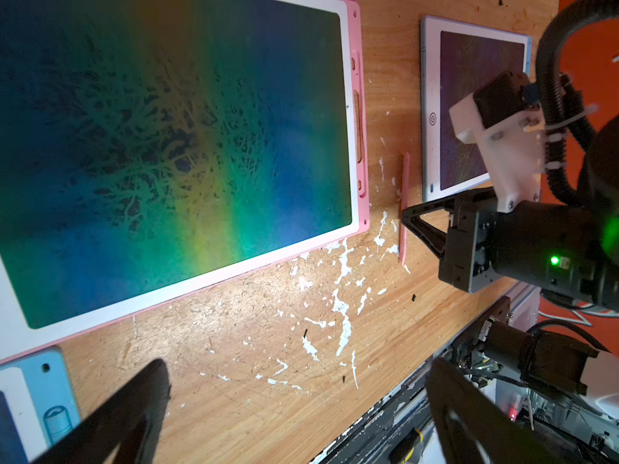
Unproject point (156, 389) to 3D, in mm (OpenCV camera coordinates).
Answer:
(-53, 51, 88)

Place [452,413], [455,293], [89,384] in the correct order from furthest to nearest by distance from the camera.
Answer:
[455,293] → [89,384] → [452,413]

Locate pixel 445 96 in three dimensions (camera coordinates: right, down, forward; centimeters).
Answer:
(15.8, -14.9, 30.9)

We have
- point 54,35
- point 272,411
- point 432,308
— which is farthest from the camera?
point 432,308

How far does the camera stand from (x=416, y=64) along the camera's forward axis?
0.909 feet

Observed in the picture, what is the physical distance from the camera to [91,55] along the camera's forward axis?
0.418 feet

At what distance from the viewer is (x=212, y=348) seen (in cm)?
19.5

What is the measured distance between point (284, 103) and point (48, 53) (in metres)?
0.133

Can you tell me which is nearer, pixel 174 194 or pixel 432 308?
pixel 174 194

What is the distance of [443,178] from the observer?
1.098 ft

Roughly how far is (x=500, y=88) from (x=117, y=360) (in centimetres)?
32.0

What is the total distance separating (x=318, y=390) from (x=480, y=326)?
1.148 feet

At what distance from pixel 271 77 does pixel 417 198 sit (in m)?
0.214

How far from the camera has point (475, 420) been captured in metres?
0.072

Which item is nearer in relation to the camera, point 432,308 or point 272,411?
point 272,411

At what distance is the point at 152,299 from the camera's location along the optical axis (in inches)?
6.40

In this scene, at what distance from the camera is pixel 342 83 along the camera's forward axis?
0.224m

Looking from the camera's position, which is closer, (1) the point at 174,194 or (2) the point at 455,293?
(1) the point at 174,194

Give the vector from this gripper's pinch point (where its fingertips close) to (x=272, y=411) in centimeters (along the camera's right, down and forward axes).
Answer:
(-3.0, 10.5, 14.2)

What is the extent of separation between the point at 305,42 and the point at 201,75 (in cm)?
8.7

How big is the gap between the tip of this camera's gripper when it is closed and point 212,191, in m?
0.124

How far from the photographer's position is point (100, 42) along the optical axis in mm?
129

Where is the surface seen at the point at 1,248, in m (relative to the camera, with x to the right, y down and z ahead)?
(-0.151, 0.008, 0.120)

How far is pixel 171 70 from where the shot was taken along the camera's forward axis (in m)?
0.149

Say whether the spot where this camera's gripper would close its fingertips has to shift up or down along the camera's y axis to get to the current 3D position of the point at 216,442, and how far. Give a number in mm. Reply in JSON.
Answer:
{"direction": "down", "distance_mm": 110}

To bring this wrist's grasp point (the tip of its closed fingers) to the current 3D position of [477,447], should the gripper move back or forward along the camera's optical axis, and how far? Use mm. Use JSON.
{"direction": "back", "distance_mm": 21}

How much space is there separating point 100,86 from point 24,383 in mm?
154
